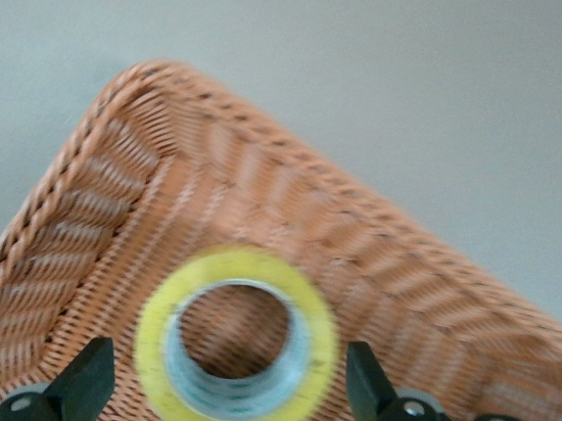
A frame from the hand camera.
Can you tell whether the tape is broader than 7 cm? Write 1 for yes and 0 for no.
1
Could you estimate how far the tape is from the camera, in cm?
21.7
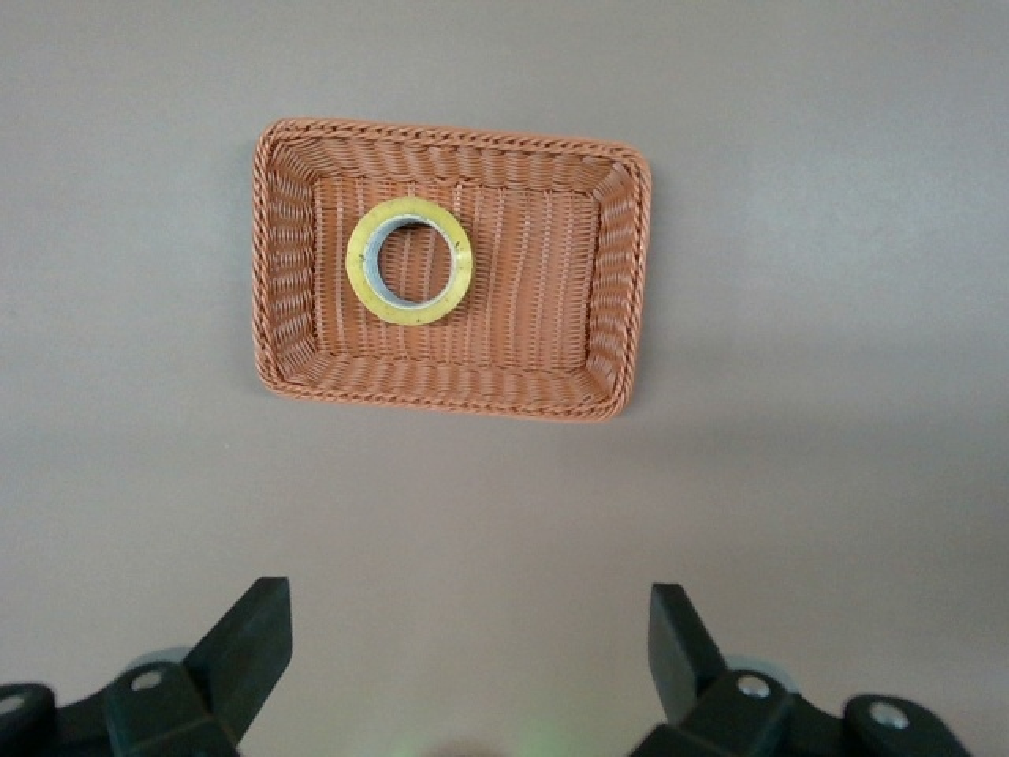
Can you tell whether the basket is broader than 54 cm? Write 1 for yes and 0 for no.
0
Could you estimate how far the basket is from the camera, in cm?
56.0
